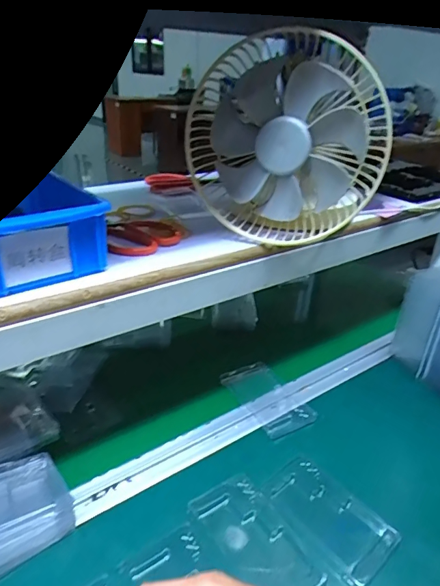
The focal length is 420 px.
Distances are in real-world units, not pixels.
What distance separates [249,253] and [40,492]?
0.317 meters

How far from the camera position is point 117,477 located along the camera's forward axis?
0.461 metres

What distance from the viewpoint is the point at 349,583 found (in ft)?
1.225

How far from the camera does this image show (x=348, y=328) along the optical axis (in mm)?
1016

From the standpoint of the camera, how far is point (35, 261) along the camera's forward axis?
340mm

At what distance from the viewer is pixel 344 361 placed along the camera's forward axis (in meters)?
0.662

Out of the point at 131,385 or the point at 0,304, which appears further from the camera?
the point at 131,385

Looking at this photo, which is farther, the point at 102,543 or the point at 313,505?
the point at 313,505

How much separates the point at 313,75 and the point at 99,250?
0.253 meters

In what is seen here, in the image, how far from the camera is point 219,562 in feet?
1.255

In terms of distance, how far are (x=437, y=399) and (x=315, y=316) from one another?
1.476 feet

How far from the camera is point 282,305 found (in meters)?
1.026

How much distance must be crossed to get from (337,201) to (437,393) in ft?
1.067

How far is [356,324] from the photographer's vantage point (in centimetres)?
99.9

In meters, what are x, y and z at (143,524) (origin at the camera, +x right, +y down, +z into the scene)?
(-0.075, 0.225, 0.407)

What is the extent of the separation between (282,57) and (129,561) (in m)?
0.492

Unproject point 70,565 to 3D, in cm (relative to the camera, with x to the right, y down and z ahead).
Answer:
(-13.2, 24.2, 37.1)

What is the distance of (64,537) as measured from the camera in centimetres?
39.3

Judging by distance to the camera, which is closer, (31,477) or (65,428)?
(31,477)

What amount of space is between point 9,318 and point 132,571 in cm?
24.3

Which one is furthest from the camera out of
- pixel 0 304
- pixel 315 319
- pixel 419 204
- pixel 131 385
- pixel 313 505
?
pixel 315 319

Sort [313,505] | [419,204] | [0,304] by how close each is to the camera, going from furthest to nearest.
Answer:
[419,204], [313,505], [0,304]

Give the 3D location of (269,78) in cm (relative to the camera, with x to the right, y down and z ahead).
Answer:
(5.0, -21.5, 42.1)
